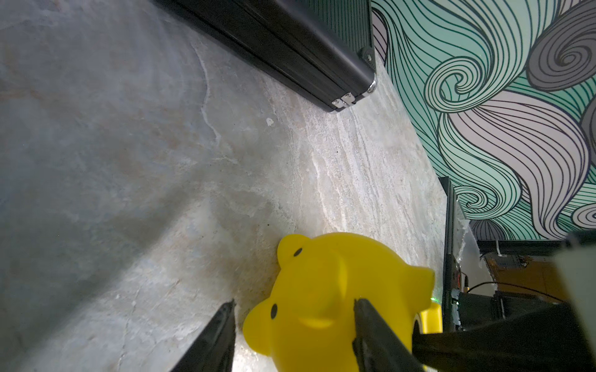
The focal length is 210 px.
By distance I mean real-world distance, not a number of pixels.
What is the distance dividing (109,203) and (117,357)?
0.249ft

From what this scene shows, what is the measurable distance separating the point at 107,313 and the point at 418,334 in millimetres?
169

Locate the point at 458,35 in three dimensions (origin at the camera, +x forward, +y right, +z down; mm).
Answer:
(385, 305, -268)

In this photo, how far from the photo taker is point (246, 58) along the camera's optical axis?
7.51 inches

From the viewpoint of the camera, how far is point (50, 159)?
0.105m

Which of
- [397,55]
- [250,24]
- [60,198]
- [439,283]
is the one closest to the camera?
[60,198]

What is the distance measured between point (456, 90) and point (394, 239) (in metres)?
0.353

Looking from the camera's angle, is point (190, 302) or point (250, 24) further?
point (250, 24)

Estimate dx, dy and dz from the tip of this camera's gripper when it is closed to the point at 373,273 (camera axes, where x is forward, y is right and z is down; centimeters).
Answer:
(1.8, 4.3, -0.8)

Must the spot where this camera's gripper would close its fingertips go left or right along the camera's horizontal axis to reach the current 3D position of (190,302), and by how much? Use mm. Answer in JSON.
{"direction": "left", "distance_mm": 66}

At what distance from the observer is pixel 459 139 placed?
1.670 feet

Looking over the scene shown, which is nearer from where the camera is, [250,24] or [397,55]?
[250,24]

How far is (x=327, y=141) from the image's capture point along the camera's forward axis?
9.92 inches

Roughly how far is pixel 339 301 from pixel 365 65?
199 millimetres

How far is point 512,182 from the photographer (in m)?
0.524

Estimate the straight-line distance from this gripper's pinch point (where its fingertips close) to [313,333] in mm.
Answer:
23

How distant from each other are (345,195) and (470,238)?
59.3 cm

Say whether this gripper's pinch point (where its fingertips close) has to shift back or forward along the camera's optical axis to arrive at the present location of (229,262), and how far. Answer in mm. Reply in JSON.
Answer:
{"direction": "forward", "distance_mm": 58}

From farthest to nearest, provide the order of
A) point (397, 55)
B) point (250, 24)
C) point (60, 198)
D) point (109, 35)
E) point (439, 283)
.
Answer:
point (397, 55)
point (439, 283)
point (250, 24)
point (109, 35)
point (60, 198)

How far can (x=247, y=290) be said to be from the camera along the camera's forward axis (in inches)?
6.24

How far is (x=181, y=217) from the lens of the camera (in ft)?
0.452

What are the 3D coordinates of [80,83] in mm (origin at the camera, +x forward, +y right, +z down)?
(117, -119, -56)

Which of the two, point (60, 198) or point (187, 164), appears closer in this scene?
point (60, 198)

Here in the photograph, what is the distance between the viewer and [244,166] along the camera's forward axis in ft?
0.571

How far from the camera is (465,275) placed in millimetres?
509

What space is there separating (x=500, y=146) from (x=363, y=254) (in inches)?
22.84

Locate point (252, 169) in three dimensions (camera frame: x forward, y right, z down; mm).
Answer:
(178, -36, -17)
